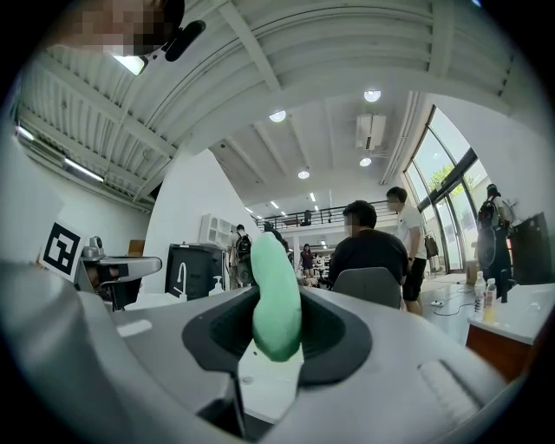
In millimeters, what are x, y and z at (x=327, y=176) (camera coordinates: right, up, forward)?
(2356, 2141, 5772)

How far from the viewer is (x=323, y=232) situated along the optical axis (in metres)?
5.82

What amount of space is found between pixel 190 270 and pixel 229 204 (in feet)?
8.53

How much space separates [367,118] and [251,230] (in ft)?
17.75

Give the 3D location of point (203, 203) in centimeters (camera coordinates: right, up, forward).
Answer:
(-164.9, 40.6, 265.6)

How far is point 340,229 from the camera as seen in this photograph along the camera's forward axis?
5.61m

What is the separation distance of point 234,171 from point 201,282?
620.3cm

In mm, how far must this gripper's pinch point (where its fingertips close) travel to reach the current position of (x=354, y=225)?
887

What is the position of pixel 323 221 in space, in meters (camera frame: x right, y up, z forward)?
(2.290, 0.002, 6.238)

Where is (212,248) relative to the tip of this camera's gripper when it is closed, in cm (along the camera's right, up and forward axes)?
(-71.2, -24.2, 122.2)

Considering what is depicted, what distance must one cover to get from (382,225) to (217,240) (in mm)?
6150

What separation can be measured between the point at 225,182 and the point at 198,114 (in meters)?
2.34

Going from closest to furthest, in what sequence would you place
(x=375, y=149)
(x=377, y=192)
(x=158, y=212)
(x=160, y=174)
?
1. (x=158, y=212)
2. (x=160, y=174)
3. (x=375, y=149)
4. (x=377, y=192)

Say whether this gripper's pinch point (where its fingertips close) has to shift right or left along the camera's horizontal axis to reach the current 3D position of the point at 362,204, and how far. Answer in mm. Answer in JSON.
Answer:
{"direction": "right", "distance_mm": 606}

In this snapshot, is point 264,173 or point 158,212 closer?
point 158,212

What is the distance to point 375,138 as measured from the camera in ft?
11.65

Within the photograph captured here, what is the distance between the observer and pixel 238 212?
3.81m

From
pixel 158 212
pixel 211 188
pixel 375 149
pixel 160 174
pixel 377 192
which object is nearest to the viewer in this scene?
pixel 158 212

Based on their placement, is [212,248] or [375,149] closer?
[212,248]

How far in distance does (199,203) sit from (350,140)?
5.56 m

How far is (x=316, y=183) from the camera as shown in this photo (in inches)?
236.81

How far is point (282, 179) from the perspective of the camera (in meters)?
6.62

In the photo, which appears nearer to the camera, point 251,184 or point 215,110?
point 215,110

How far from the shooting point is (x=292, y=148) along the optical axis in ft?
16.53

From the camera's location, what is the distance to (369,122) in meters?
3.15

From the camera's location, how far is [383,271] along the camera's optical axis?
0.56 meters

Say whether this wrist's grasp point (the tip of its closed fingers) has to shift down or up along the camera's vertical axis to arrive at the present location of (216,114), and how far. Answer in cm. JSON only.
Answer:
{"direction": "up", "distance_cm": 135.0}
